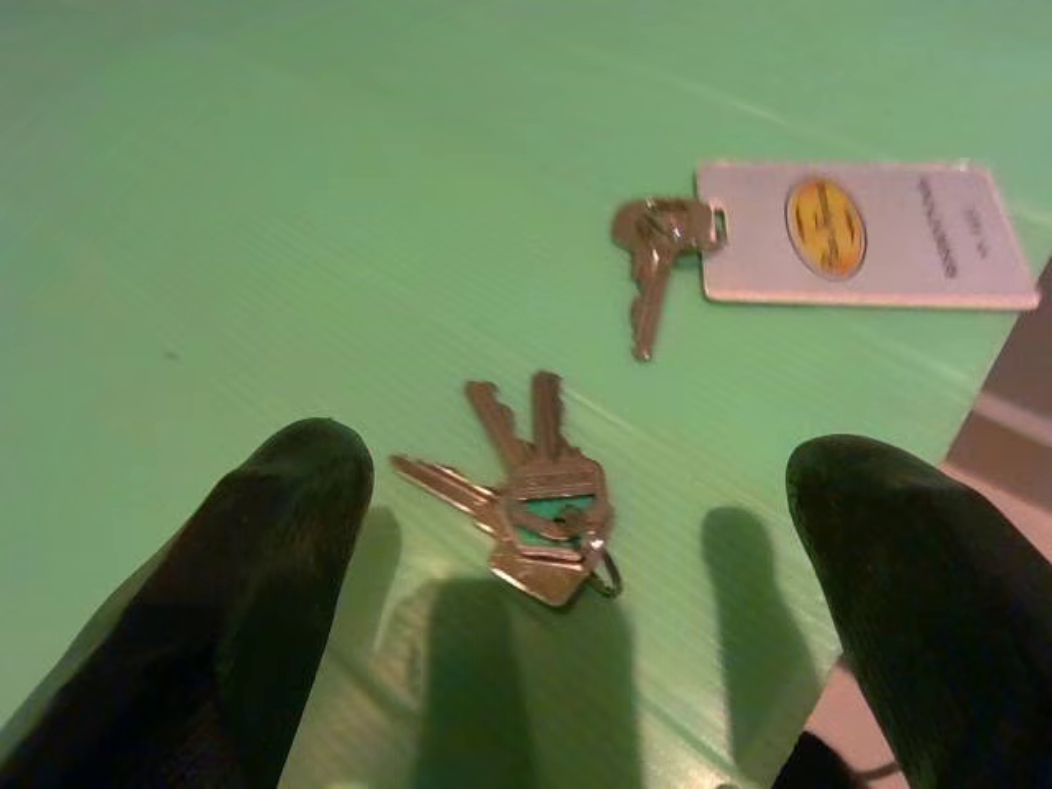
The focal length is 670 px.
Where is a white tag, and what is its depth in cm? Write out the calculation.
Pixel: (855, 234)
Opposite edges: (728, 233), (1017, 237)
Span in the image = √((1017 - 728)² + (237 - 233)²) = 289 px
True span ≈ 8.0 cm
Depth = focal length · true span / span in the image = 670 · 8.0 / 289 = 18.5 cm
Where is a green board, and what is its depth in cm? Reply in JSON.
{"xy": [249, 198], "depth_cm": 22.7}
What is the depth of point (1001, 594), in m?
0.061
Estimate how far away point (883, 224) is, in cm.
19.3
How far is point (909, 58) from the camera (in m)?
0.230
